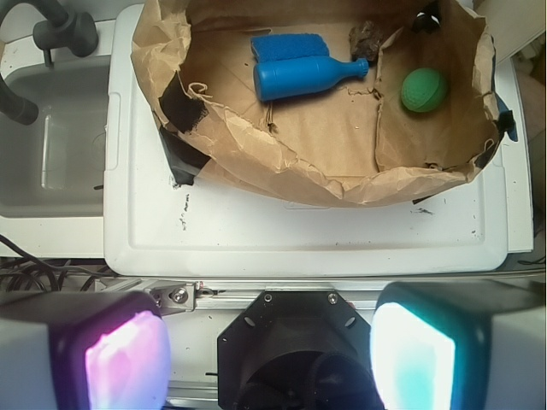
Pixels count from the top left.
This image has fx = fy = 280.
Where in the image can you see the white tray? 298,238
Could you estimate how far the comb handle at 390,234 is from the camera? comb handle not visible
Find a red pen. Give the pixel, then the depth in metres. not in frame
